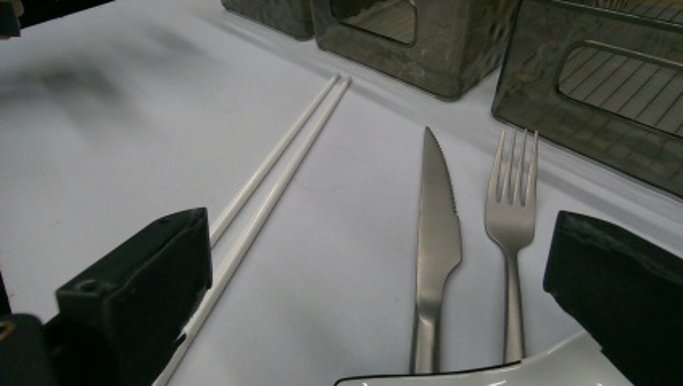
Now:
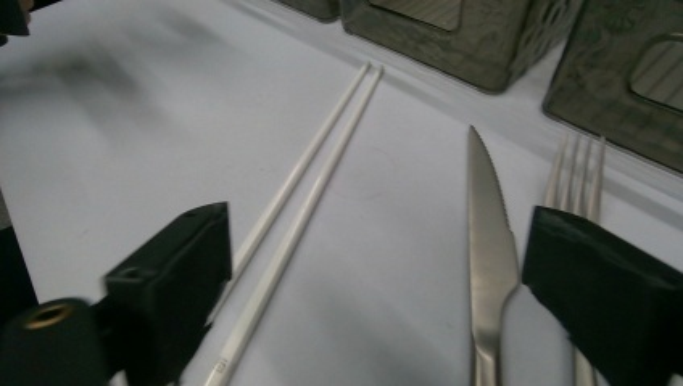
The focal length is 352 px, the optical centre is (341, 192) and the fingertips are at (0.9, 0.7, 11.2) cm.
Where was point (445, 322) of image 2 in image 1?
[393, 295]
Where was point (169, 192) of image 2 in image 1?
[143, 186]
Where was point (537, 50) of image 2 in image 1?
[487, 63]
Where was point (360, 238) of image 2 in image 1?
[318, 225]
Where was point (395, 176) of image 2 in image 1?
[355, 170]
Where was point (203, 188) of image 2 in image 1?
[176, 183]
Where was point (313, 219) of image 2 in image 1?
[276, 208]
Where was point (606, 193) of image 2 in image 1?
[543, 183]
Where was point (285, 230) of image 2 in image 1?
[249, 218]
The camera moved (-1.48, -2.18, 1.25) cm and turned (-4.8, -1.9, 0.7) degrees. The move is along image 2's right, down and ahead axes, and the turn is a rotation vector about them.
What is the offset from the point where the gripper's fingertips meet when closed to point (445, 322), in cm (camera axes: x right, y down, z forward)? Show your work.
Same point in image 1: (393, 295)
Lens distortion: small
Corrected for the turn = (393, 295) rotated by (4.8, 1.9, -0.7) degrees = (405, 263)
Shift in y = 263 - 322 = -59 px
Pixels from centre = 263 - 192 = 71 px
Depth = (focal length × move down - pixels from centre × move ahead) / shift = (352 × (-2.18) - 71 × 1.25) / (-59) = (-767.36 - 88.75) / (-59) = -856.11 / (-59) = 14.5 cm
Right of the camera = (x - centre x) × depth / focal length = (445 - 341) × 14.5 / 352 = 4.3 cm
Down from the camera = (y - centre y) × depth / focal length = (322 - 192) × 14.5 / 352 = 5.4 cm
Offset = (right, down, depth) - fingertips = (4.3, 5.4, 14.5) - (0.9, 0.7, 11.2) = (3.4, 4.7, 3.3) cm
Between the fingers? no
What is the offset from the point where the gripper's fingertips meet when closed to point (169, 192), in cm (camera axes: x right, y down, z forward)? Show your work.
Same point in image 1: (143, 186)
Lens distortion: small
Corrected for the turn = (143, 186) rotated by (4.8, 1.9, -0.7) degrees = (157, 159)
Shift in y = 159 - 192 = -33 px
Pixels from centre = 159 - 192 = -33 px
Depth = (focal length × move down - pixels from centre × move ahead) / shift = (352 × (-2.18) - (-33) × 1.25) / (-33) = (-767.36 - (-41.25)) / (-33) = -726.11 / (-33) = 22.0 cm
Right of the camera = (x - centre x) × depth / focal length = (169 - 341) × 22.0 / 352 = -10.8 cm
Down from the camera = (y - centre y) × depth / focal length = (192 - 192) × 22.0 / 352 = 0.0 cm
Offset = (right, down, depth) - fingertips = (-10.8, 0.0, 22.0) - (0.9, 0.7, 11.2) = (-11.7, -0.7, 10.8) cm
Between the fingers? no
